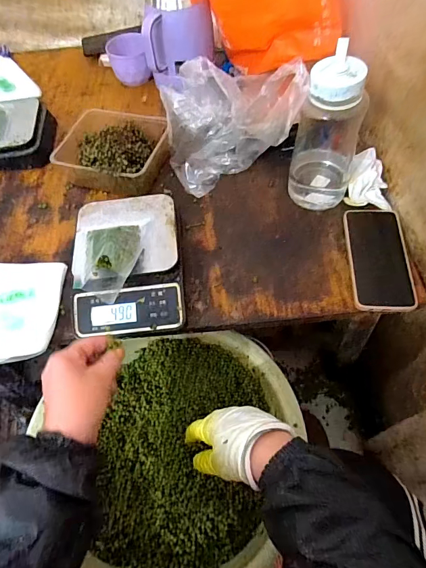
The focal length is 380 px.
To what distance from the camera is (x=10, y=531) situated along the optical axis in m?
0.286

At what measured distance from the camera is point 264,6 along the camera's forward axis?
0.621 m

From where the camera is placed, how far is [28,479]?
30.0 cm

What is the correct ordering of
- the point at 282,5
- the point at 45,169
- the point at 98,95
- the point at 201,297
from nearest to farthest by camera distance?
the point at 201,297
the point at 282,5
the point at 45,169
the point at 98,95

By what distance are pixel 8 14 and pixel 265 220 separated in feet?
2.650

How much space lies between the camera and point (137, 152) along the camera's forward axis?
0.627 meters

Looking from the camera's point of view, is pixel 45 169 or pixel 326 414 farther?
pixel 326 414

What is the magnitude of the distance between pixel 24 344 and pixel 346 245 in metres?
0.470

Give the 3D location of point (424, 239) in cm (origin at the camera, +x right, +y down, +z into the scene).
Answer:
(29.2, -6.1, 52.2)

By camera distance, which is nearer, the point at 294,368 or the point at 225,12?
the point at 225,12

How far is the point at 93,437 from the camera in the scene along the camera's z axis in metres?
0.342

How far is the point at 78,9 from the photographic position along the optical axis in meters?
0.880

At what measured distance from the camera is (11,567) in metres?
0.273

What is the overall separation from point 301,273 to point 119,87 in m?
0.602

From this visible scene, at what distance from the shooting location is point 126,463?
56.0 centimetres

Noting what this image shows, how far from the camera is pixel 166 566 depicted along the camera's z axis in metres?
0.500

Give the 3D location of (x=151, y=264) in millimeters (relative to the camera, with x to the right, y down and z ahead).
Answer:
(-84, -26, 517)

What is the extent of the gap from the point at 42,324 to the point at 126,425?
205 mm

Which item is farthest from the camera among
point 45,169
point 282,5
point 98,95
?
point 98,95

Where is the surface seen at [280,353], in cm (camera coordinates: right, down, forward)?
(16.4, 16.7, 91.3)

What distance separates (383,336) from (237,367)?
0.276 m

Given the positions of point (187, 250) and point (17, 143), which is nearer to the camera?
point (187, 250)

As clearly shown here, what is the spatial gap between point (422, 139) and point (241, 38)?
37.7cm
